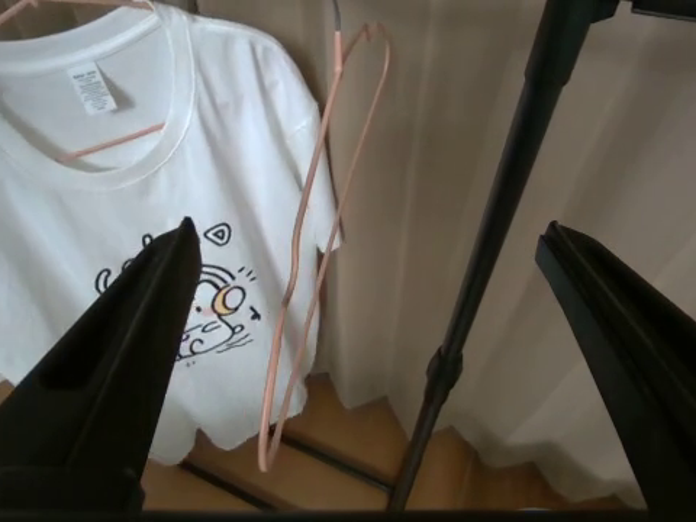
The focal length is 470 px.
<question>is the surface at (353, 268) closer than 120cm to the camera
Yes or no?</question>
<answer>Yes.</answer>
<question>What's the extra depth of the surface at (234, 386) beyond the surface at (563, 212)? No need to be exact. Tell me briefly.</question>
<answer>Roughly 22cm.</answer>
<question>Tell me how far into the scene the surface at (276, 50) sits, measured from the camera. No need to be exact. Tell me briefly.</question>
<answer>52cm from the camera.</answer>
<question>I want to know how far the surface at (598, 213) is from the camera. No need to be exact. Answer in a sentence.</question>
<answer>Its depth is about 58cm.</answer>
<question>Estimate depth: the surface at (15, 205). No need to be exact. Tell me briefly.</question>
<answer>Roughly 44cm.</answer>
<question>How far are the surface at (637, 154) and the surface at (15, 205) from each other? No need to be exact. Tell me briefly.</question>
<answer>Roughly 64cm in a straight line.</answer>
<question>What's the distance to the surface at (637, 154) from the camera position? No need to be exact. Tell me briefly.</question>
<answer>50cm, roughly.</answer>
